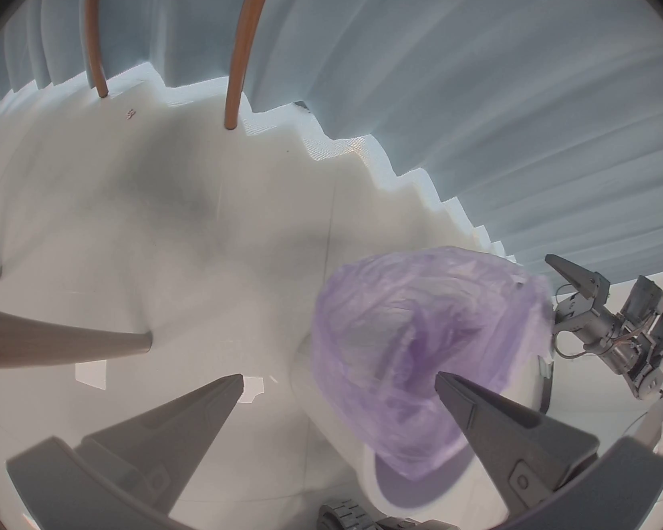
depth to the spot at pixel (346, 93) (cm):
34.0
farther of the spot at pixel (271, 257) and the spot at pixel (442, 224):
spot at pixel (442, 224)
distance camera to the spot at pixel (509, 152) (cm):
39.1
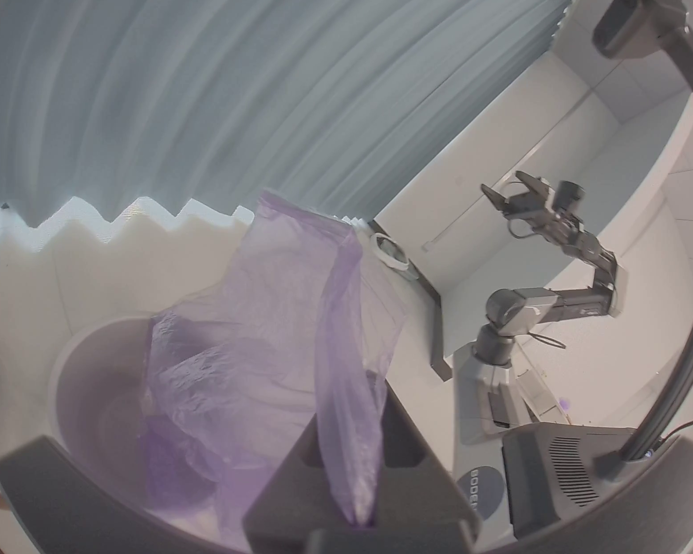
depth to the spot at pixel (348, 211) (cm):
163.0
farther of the spot at pixel (439, 93) and the spot at pixel (486, 106):
spot at pixel (486, 106)
distance camera to the spot at pixel (539, 387) (cm):
175.6
